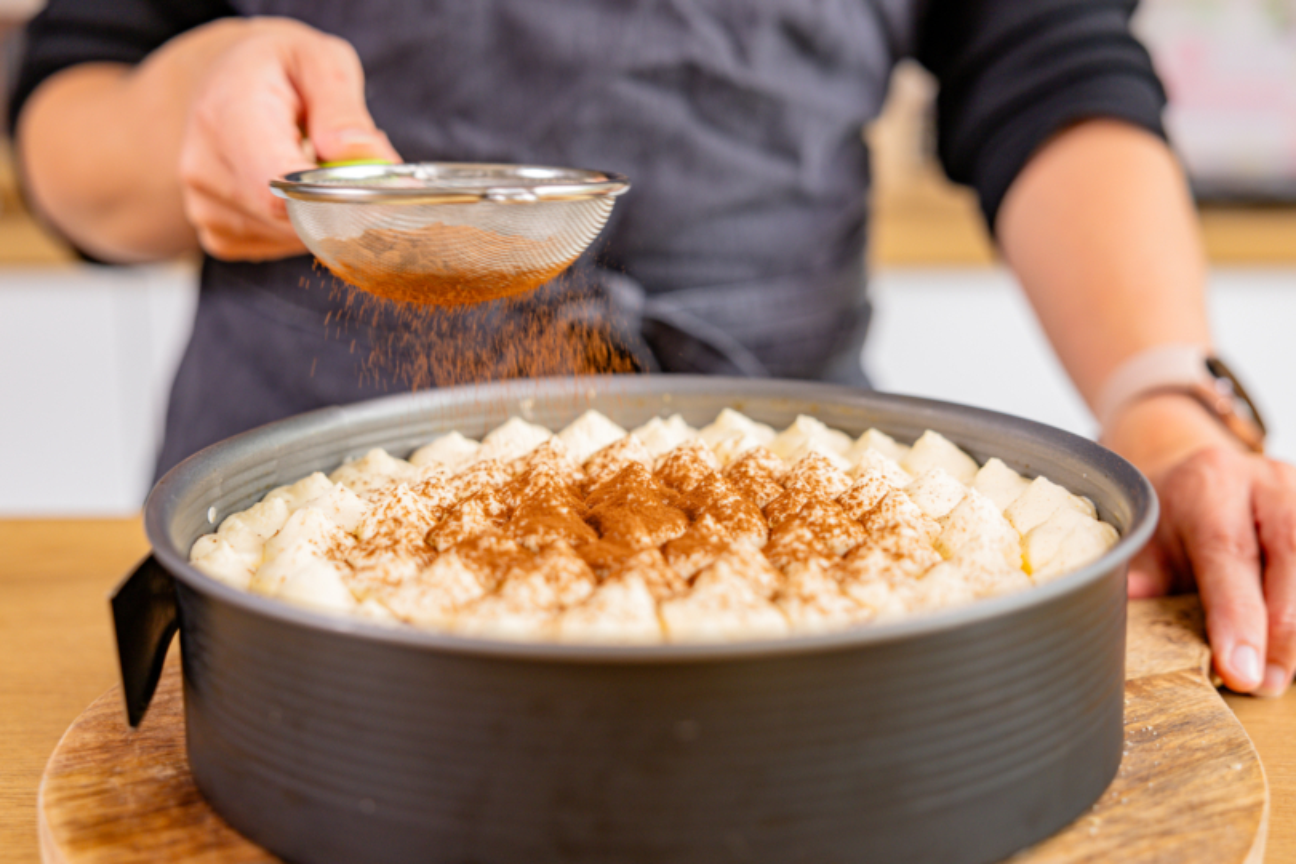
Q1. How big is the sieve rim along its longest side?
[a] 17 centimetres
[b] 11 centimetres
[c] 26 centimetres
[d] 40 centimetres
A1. [b]

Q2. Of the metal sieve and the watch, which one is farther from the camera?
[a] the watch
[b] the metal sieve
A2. [a]

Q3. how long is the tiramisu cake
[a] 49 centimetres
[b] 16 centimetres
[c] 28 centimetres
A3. [c]

